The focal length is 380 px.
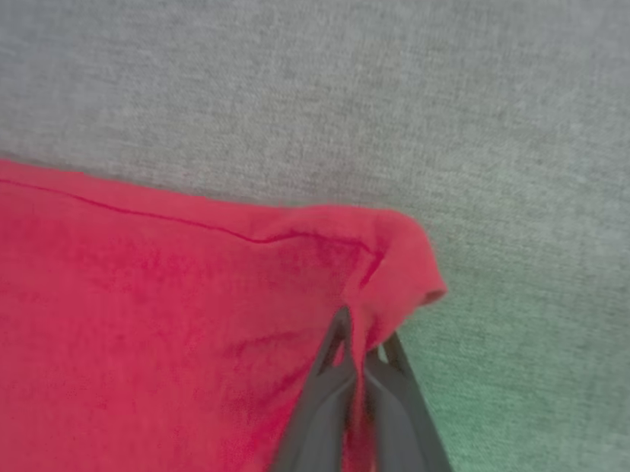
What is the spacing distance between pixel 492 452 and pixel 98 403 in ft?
0.39

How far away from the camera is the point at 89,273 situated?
0.12m

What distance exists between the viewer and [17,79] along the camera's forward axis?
13.6 centimetres

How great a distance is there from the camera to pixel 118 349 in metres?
0.11

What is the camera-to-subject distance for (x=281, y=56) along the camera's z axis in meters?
0.13

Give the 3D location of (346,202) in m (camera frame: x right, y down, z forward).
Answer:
(0.010, -0.010, 0.118)

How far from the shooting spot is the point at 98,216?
0.12 metres

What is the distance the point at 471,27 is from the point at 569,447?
0.14 metres

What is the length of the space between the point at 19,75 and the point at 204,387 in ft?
0.41

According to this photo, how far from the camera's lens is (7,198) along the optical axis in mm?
118

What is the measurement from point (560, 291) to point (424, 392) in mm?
53

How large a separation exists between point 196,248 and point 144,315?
0.082 ft

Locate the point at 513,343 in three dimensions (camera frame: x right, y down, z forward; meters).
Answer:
(0.061, 0.033, 0.108)

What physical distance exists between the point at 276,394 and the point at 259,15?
0.404ft

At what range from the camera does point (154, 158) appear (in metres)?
0.13

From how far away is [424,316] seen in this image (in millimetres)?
112

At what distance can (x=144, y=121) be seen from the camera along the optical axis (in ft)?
0.42

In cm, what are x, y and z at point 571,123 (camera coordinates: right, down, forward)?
(8.4, -3.7, 11.6)
